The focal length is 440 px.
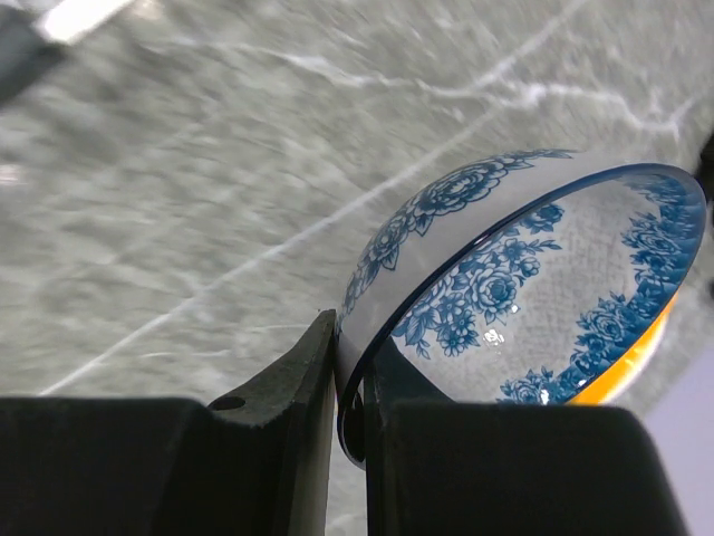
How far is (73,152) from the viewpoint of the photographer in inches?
7.66

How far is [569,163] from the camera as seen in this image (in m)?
0.10

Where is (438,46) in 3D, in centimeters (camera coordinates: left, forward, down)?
(-4.1, 24.0, -12.1)

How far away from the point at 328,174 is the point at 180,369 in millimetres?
138

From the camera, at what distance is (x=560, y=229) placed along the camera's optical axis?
0.15 m

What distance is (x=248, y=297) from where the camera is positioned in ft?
0.82

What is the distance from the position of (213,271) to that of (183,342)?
0.04m

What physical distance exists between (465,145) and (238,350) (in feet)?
0.60

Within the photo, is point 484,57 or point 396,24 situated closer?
point 396,24

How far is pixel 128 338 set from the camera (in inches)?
9.12

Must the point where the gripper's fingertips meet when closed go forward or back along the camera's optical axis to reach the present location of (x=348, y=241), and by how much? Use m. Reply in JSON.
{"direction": "forward", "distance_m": 0.111}

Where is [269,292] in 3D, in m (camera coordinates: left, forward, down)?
(0.055, 0.252, 0.015)

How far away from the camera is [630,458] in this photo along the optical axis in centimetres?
3.2

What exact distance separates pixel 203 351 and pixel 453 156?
0.19m

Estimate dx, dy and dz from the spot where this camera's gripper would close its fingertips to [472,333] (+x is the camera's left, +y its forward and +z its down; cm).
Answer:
(-4.5, 1.4, 0.7)

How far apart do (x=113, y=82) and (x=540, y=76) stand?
0.24 m

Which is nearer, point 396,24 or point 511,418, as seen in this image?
point 511,418

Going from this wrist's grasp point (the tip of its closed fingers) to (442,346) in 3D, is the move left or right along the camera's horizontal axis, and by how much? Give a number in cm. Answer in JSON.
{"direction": "right", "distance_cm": 3.3}

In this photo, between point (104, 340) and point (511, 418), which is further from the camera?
point (104, 340)

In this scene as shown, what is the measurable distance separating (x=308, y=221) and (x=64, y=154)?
0.387ft

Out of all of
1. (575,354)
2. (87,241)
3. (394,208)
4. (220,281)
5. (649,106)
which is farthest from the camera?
(649,106)

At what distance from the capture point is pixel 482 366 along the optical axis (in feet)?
0.54

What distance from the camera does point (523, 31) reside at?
0.26 metres

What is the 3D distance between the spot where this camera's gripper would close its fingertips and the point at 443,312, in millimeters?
35

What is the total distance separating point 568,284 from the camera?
162 millimetres

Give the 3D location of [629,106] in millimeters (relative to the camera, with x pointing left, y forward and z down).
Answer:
(-186, 306, -112)

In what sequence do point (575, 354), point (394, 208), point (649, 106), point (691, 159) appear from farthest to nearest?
point (691, 159), point (649, 106), point (394, 208), point (575, 354)
